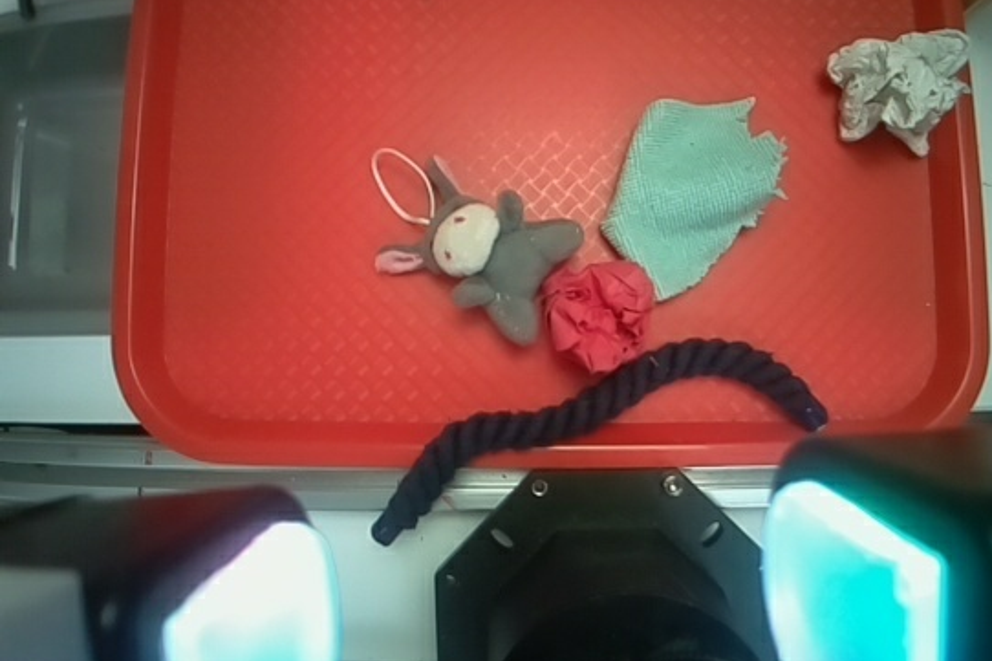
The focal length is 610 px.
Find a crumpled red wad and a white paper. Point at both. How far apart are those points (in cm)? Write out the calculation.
Crumpled red wad: pixel (597, 312), depth ≈ 25.3 cm
White paper: pixel (899, 81), depth ≈ 25.9 cm
Offset across the image ≈ 17.0 cm
Depth offset = 25.9 − 25.3 = 0.6 cm
Straight-line distance = √(offset across the image² + depth offset²) = √(17.0² + 0.6²) = 17.0 cm
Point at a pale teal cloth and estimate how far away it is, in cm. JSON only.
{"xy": [692, 193], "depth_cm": 27.1}
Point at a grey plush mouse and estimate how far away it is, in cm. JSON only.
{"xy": [482, 244], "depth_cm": 25.4}
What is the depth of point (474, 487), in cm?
27.8
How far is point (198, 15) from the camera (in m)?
0.295
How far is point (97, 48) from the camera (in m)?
0.292
